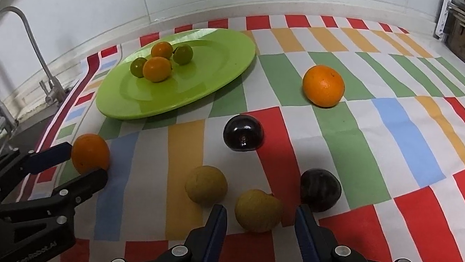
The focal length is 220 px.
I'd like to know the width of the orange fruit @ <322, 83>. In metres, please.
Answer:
roughly 0.039 meters
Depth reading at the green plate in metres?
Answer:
roughly 0.259 meters
